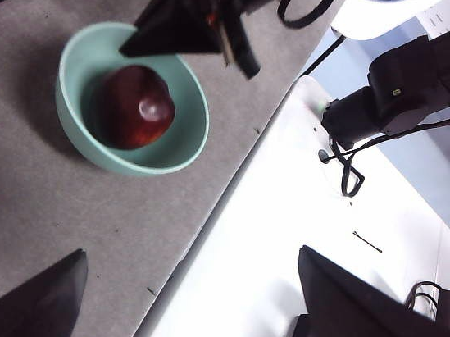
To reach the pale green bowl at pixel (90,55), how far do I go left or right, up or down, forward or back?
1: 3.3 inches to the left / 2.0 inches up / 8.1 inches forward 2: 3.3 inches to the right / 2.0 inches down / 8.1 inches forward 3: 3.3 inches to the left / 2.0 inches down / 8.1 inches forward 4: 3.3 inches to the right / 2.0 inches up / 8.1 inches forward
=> 1
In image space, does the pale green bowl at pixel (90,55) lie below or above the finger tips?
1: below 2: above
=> 2
